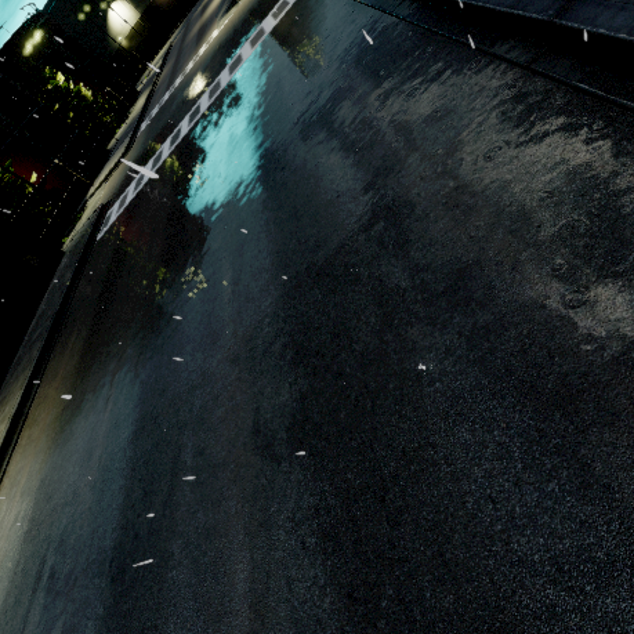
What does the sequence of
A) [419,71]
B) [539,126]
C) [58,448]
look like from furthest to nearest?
[58,448] → [419,71] → [539,126]

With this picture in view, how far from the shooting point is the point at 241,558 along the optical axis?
4.49 metres

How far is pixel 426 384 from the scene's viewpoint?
388cm

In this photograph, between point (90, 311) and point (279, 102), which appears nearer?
point (279, 102)

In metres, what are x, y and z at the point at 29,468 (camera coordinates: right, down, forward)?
(-6.87, 3.63, 10.95)

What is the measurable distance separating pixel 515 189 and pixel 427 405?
227 cm

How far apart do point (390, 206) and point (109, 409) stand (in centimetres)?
700

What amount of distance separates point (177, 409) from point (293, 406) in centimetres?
278

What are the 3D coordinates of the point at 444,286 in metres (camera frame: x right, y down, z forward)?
(1.25, -0.30, 4.28)

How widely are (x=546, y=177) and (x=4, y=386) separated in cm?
2001

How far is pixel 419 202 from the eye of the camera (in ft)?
17.0

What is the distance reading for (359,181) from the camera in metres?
6.43

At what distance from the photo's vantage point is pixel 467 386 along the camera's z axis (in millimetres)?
3583

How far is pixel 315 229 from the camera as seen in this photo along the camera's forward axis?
667 cm

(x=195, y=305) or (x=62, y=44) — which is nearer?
(x=195, y=305)

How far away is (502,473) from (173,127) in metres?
23.4

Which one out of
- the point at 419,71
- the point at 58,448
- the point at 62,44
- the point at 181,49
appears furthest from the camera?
the point at 62,44

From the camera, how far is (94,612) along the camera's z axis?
5.90m

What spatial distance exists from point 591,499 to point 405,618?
1.50 m

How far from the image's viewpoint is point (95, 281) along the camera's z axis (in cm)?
1663

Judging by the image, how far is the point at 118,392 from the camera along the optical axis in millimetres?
9228

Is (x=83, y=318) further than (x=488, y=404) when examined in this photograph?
Yes

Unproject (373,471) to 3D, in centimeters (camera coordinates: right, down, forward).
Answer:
(49, 133, 384)
